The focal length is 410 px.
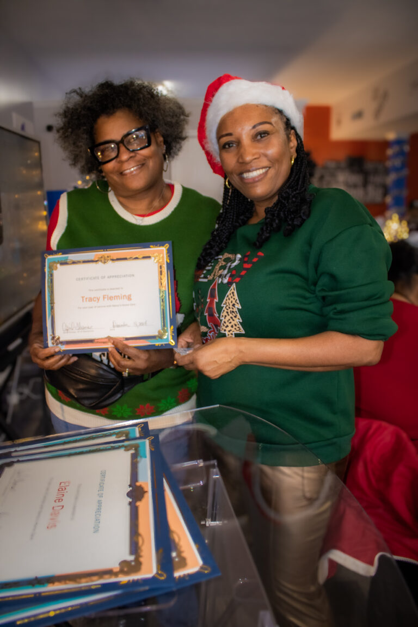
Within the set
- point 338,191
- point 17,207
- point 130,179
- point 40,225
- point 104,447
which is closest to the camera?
point 104,447

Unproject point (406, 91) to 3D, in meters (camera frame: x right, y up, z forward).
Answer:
(2.83, 3.18, 5.89)

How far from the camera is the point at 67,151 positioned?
5.61 feet

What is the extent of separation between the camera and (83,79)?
18.6 feet

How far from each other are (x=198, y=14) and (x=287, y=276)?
367 centimetres

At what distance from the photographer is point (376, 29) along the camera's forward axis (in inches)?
171

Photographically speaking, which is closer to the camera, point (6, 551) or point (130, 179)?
point (6, 551)

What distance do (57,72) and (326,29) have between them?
10.8 feet

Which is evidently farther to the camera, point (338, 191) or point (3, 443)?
point (338, 191)

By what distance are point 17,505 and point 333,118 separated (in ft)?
29.5

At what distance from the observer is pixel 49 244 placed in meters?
1.48

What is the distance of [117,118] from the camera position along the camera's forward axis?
143cm

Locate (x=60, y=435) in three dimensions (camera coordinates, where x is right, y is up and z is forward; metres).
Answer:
(-0.32, -0.26, 0.88)

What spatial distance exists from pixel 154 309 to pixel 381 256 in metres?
0.64

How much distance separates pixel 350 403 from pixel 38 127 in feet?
11.4

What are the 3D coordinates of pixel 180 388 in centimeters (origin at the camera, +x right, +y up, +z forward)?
(-11, -28, 152)

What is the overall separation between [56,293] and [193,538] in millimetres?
895

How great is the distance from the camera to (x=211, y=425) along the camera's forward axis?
104 cm

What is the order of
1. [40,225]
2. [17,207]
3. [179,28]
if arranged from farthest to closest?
[179,28] → [40,225] → [17,207]

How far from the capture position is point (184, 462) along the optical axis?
2.74 ft

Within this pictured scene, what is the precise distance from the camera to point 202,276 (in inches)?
54.3

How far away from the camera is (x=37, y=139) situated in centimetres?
302

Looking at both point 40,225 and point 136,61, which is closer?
point 40,225
